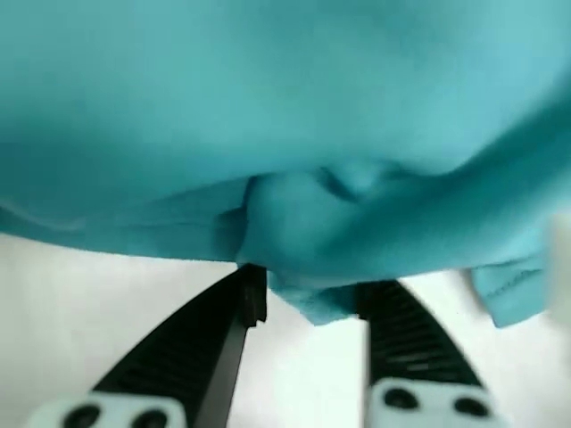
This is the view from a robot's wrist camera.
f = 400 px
point (465, 335) camera distance ... 15.4 centimeters.
point (241, 396) depth ... 16.8 centimeters.
farther from lens, point (118, 403) or point (121, 295) ... Point (121, 295).
nearest pick (point (487, 316), point (148, 407)) ... Point (148, 407).
viewer distance to point (427, 370) ... 8.4 centimeters.
